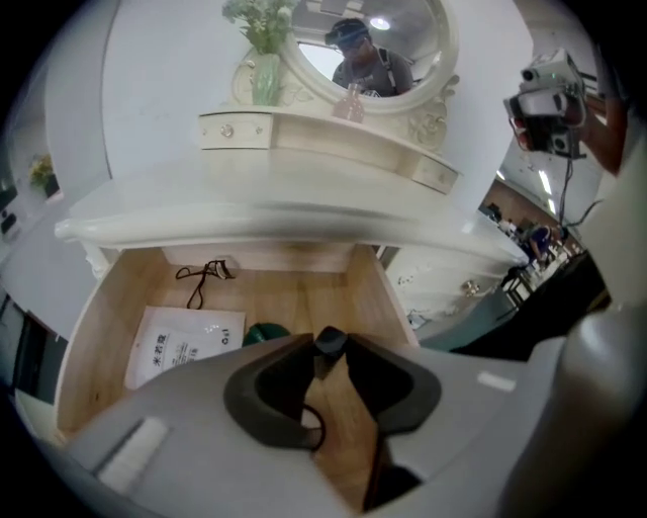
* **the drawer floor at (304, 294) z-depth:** 20.8 cm
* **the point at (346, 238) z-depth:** 11.8 cm
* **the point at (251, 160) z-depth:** 20.3 cm
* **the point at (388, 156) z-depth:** 41.0 cm
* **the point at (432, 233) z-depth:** 13.5 cm
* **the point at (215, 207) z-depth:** 8.9 cm
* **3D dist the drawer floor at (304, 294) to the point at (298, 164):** 20.1 cm
